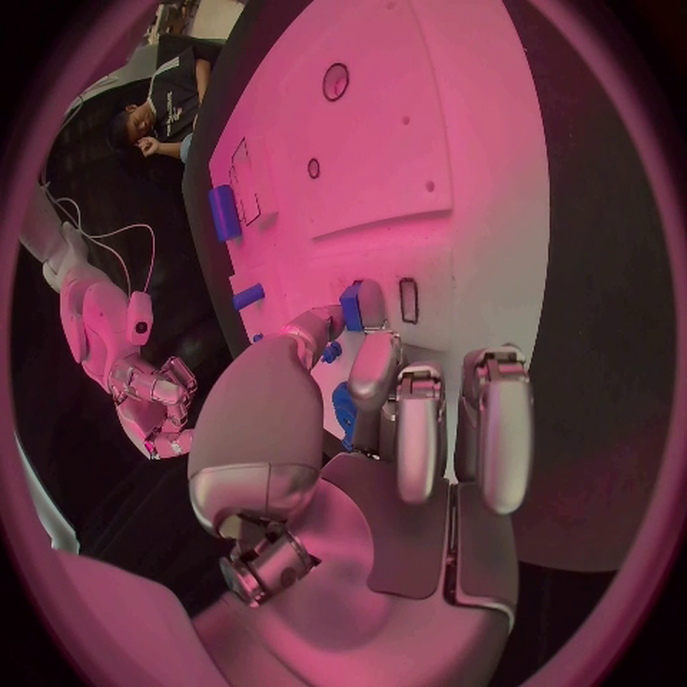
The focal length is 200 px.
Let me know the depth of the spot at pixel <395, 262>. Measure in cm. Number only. 11.7
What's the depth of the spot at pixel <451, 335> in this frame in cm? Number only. 11.8
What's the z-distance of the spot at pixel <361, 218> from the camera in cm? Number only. 11.6
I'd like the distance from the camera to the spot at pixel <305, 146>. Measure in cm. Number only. 11.6
